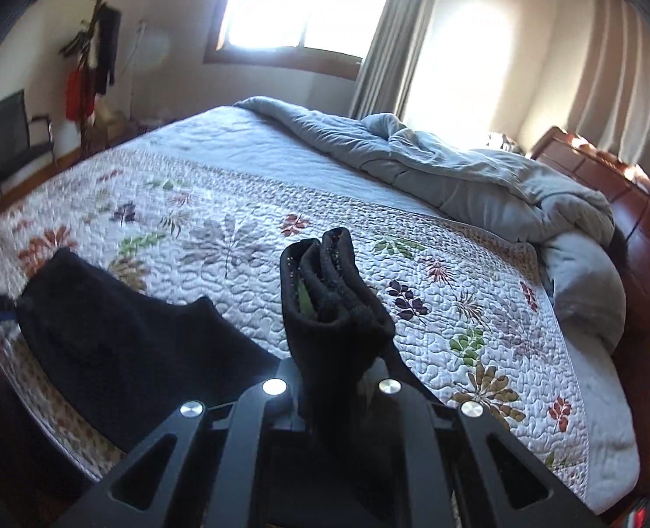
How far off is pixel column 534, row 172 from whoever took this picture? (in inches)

28.2 in.

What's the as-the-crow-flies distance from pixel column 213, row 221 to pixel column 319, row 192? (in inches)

12.9 in.

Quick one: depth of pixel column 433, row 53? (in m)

1.337 m.

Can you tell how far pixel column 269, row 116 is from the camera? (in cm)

128.0 cm.

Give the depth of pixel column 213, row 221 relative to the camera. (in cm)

50.3 cm.

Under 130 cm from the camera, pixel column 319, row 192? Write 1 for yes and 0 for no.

1

